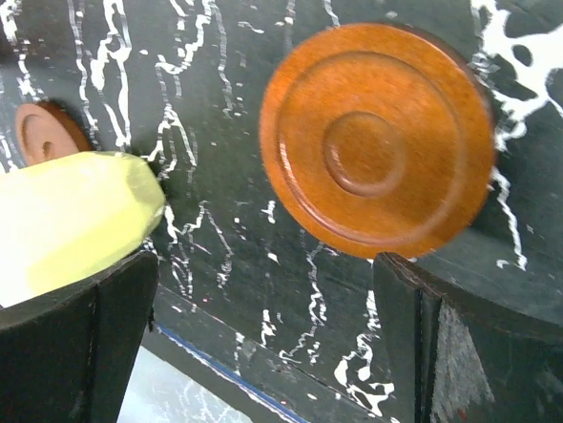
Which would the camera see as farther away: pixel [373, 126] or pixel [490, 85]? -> pixel [373, 126]
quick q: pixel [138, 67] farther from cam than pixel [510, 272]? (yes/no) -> Yes
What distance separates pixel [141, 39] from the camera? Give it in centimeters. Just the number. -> 22.7
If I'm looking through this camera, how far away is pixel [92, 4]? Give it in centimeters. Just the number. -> 23.7
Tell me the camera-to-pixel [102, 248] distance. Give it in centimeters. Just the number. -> 22.9
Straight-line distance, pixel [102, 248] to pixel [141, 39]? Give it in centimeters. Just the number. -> 12.9
